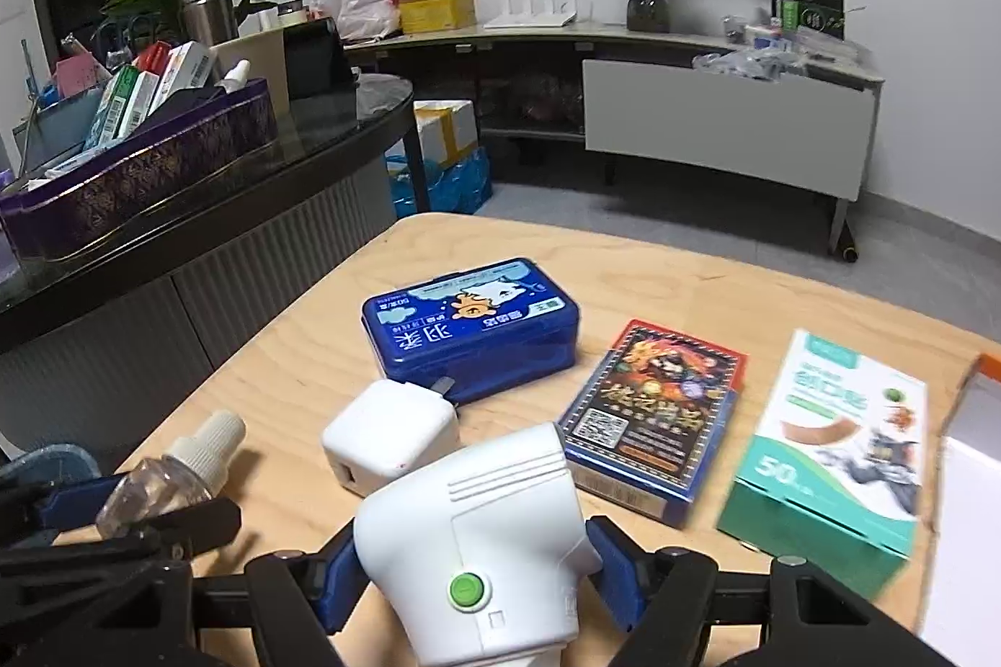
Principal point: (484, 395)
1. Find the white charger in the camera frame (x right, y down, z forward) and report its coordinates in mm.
(-30, 14, 186)
